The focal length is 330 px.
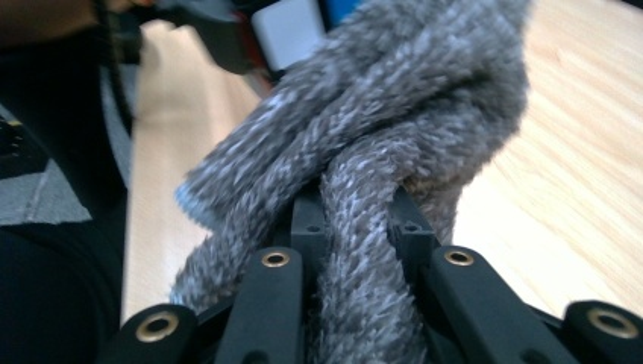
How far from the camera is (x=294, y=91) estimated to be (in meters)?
0.083

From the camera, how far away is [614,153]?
9.91 inches

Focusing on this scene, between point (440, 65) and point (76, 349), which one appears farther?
point (76, 349)

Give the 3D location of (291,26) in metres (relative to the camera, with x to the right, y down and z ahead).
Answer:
(-0.010, -0.054, 0.115)

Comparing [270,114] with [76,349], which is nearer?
[270,114]

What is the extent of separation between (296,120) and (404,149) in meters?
0.028

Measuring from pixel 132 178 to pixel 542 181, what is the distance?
29.8 centimetres

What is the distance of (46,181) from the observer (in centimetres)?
102.8

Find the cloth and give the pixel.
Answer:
(364, 152)

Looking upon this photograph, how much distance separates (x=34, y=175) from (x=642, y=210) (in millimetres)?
1398

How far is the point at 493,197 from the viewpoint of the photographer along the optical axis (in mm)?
226

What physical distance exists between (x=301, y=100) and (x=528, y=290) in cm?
17.8

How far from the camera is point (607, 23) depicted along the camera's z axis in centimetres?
38.9

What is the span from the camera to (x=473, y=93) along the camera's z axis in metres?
0.084

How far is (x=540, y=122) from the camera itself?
27.8 centimetres

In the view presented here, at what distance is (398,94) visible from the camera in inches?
3.08

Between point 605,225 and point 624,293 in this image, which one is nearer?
point 624,293

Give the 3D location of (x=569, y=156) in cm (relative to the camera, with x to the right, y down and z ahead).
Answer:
(19.0, -1.9, 25.0)
